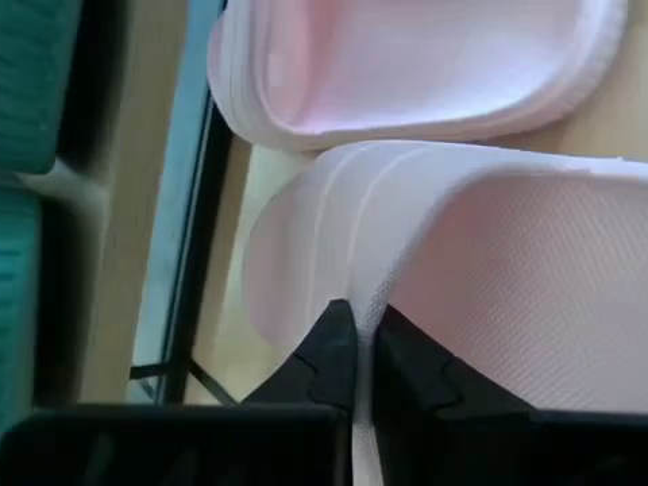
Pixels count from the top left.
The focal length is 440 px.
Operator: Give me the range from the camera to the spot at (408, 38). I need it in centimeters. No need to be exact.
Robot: 20 cm
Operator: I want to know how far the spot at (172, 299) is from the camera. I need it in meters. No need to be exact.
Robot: 0.37 m
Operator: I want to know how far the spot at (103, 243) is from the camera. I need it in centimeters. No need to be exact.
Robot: 11 cm
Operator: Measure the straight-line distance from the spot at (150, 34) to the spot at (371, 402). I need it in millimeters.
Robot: 99 mm
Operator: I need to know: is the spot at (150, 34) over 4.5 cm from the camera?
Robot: Yes
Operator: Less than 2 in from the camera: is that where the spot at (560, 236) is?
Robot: No
